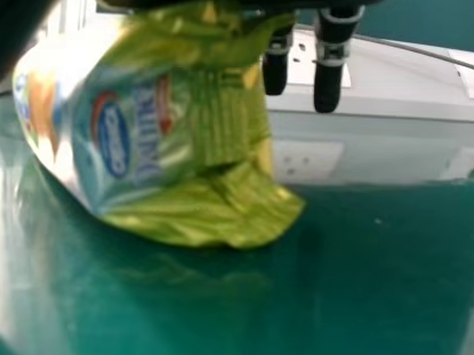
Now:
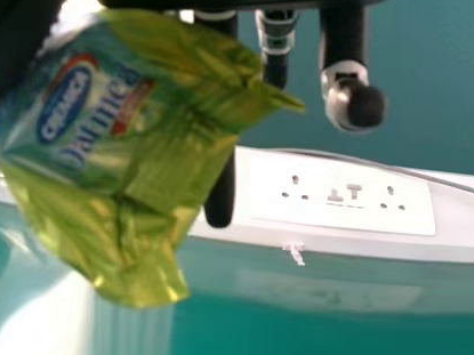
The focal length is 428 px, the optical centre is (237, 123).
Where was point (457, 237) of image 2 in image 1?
[372, 90]
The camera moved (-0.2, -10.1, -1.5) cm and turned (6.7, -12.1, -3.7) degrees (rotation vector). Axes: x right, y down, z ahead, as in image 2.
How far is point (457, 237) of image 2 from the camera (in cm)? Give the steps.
Match in image 1: (372, 90)
Lens distortion: too large to triangulate
Depth ≈ 43.8 cm
